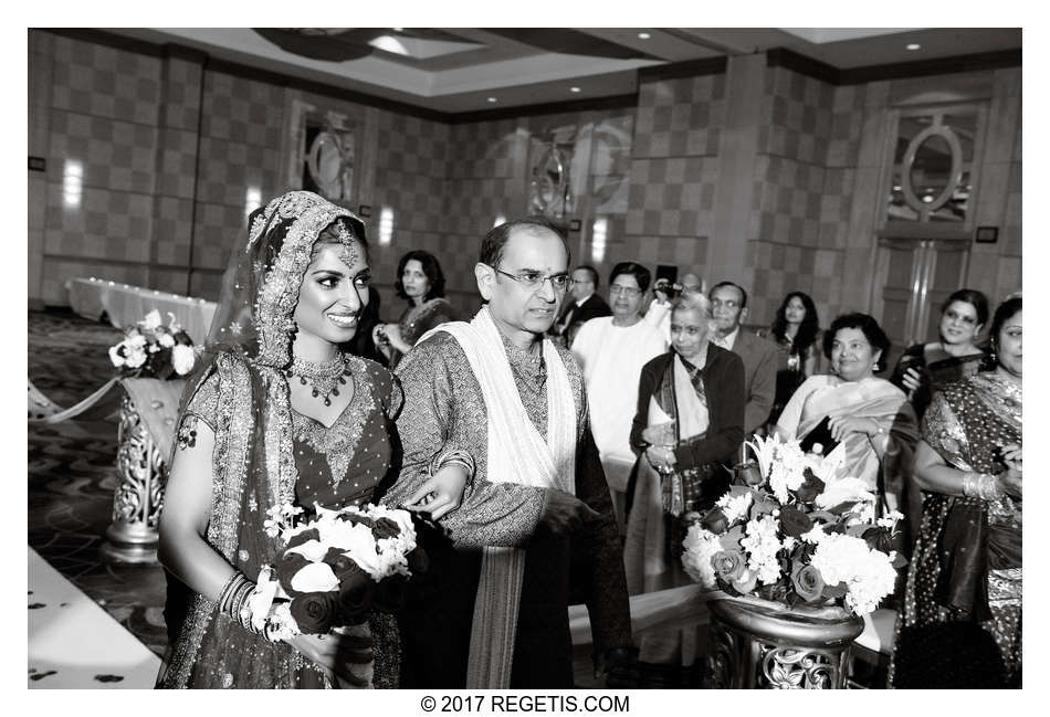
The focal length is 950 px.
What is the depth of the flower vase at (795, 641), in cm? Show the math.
Endpoints: (709, 625), (864, 629)
Real size ≈ 34.3 cm
Size in pixels = √((864 - 709)² + (629 - 625)²) = 155 px
Distance from the camera = focal length × real size / size in pixels = 950 × 34.3 / 155 = 210.2 cm
